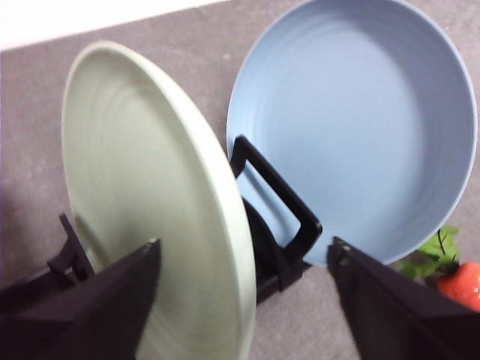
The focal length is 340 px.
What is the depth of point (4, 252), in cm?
29.2
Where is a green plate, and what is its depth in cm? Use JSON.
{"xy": [153, 195], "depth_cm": 21.8}
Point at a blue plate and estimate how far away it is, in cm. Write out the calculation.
Location: (353, 123)
Opposite edges: (280, 18), (436, 229)
Size in pixels = sqrt((436 - 280)^2 + (229 - 18)^2) = 262 px
Real size ≈ 19.8 cm
Distance from the camera = focal length * real size / size in pixels = 340 * 19.8 / 262 = 25.7 cm
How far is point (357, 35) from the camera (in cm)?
25.5
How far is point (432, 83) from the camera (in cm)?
21.9
